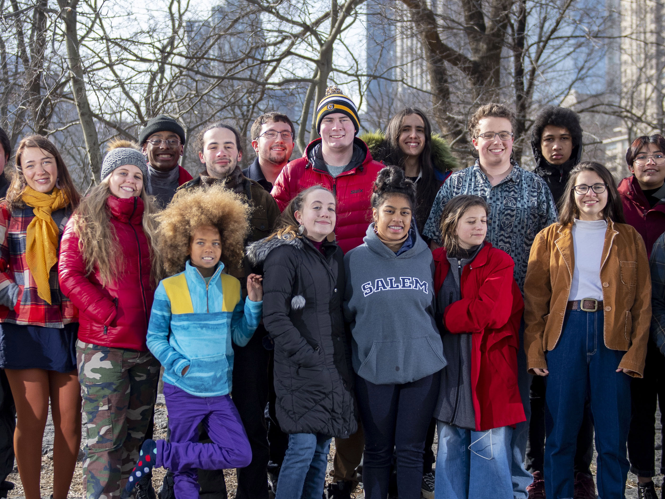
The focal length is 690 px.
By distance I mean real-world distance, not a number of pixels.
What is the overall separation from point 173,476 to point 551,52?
827cm

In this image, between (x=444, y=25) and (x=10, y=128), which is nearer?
(x=10, y=128)

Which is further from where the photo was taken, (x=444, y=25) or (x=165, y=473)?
(x=444, y=25)

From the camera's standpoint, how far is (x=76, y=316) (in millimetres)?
3665

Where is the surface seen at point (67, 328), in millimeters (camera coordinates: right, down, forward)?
(-1429, 425, 3688)

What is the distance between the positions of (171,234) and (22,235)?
33.7 inches

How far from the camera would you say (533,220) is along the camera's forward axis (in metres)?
4.21

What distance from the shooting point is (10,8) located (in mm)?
6923

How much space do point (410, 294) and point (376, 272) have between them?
0.70 feet

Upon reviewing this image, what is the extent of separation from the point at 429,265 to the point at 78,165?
1010cm

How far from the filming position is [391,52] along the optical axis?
895 cm

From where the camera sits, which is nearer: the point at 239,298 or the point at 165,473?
the point at 239,298

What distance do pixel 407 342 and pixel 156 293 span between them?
4.31 feet

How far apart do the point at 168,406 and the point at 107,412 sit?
0.31 metres

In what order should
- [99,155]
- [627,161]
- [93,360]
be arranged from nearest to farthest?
[93,360] < [627,161] < [99,155]

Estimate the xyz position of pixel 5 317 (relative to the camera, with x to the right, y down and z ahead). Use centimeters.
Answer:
(-173, 36, 361)

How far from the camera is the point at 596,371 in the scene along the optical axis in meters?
3.78

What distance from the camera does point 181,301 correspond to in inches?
136

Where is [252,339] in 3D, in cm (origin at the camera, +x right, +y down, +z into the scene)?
(-44, 49, 377)

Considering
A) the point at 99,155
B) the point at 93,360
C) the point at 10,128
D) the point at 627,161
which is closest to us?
the point at 93,360

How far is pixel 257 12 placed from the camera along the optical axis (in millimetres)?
6963

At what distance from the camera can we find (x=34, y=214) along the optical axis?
12.2ft

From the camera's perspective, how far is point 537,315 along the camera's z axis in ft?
12.9
